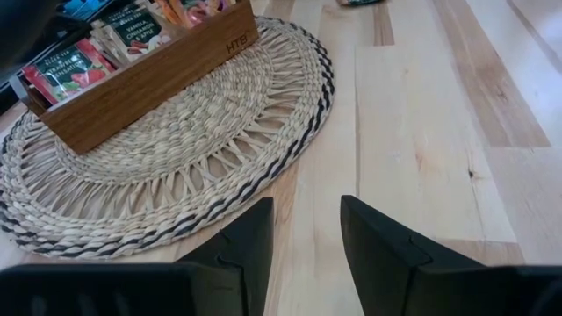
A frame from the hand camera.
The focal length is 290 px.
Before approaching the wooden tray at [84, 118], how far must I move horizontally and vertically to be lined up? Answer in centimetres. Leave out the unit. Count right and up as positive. -19.5, 0.2
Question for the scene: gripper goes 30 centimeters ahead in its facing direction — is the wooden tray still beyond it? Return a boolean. False
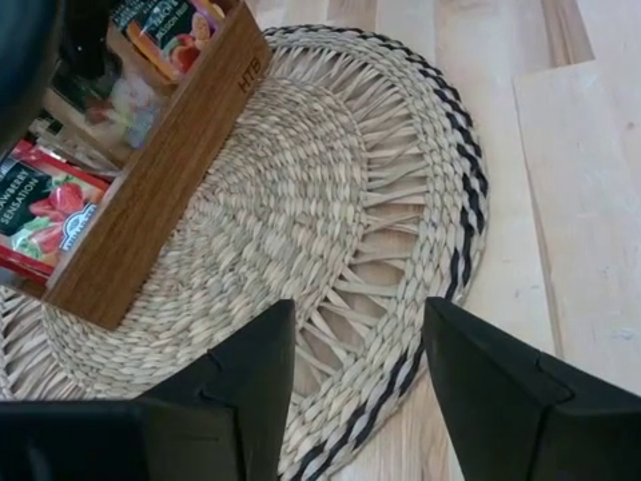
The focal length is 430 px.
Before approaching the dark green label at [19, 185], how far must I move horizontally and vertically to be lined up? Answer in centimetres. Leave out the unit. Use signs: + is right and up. -18.7, 0.3
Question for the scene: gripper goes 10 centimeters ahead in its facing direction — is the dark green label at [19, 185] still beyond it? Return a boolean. True
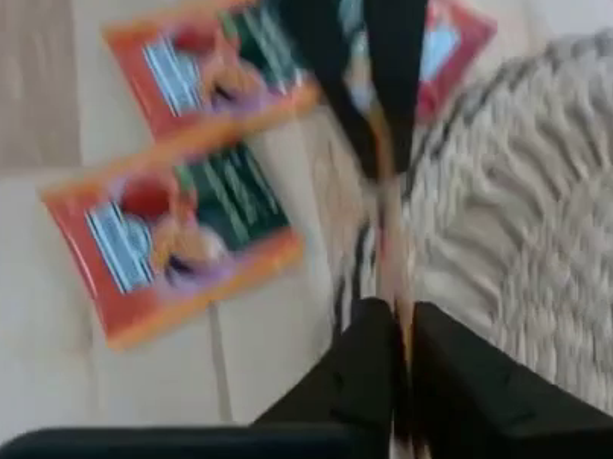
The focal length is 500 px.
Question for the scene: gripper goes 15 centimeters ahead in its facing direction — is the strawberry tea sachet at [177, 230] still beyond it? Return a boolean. False
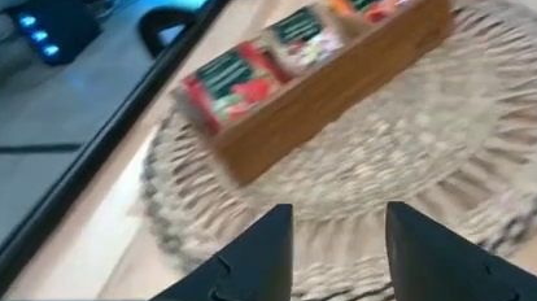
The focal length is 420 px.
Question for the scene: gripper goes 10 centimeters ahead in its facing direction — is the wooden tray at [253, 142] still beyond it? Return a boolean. True
